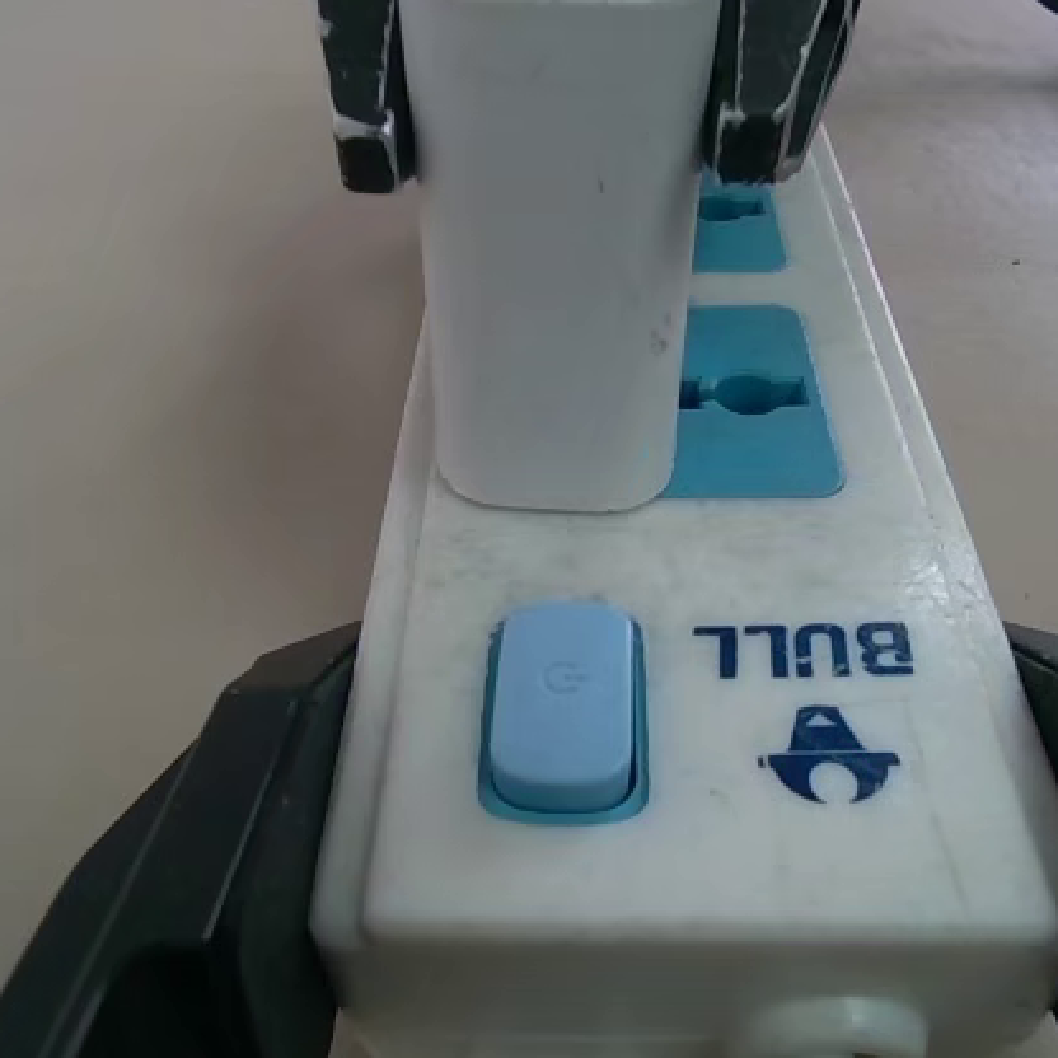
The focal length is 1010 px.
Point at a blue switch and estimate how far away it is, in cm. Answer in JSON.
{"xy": [563, 738], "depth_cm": 7.7}
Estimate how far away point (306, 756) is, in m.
0.077
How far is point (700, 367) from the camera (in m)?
0.108
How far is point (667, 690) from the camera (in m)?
0.081
